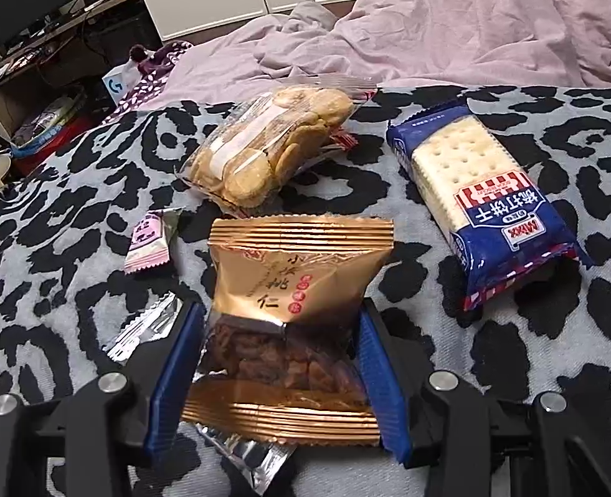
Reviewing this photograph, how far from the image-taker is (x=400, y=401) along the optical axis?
7.6 centimetres

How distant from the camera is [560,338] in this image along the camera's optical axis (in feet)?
0.39

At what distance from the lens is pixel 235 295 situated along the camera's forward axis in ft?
0.38

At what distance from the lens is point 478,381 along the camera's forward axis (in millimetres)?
119

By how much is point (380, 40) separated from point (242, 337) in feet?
2.25

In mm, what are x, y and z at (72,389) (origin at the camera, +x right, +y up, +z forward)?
(-108, -70, 148)

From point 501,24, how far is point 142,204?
60.2 centimetres

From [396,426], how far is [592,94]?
26.6cm

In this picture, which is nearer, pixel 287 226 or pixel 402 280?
pixel 287 226

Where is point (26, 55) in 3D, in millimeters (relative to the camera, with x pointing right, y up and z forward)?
(-1319, 884, 1284)

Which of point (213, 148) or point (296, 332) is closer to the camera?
point (296, 332)

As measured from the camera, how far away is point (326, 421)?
0.347ft

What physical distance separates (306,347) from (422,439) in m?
0.05

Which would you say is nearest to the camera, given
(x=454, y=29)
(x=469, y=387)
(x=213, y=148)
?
(x=469, y=387)

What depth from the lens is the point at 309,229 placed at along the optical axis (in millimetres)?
126

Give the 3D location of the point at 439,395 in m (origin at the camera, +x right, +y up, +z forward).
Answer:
(0.029, -0.032, 0.075)

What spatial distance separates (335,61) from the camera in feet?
1.92

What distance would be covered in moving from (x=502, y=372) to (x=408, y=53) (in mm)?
639

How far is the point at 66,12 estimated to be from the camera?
1.47 m

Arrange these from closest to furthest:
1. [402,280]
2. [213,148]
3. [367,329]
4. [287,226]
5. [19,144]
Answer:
[367,329] → [287,226] → [402,280] → [213,148] → [19,144]

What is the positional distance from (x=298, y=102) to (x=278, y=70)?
506mm

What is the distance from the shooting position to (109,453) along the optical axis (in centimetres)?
5.7

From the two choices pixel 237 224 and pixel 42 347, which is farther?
pixel 42 347
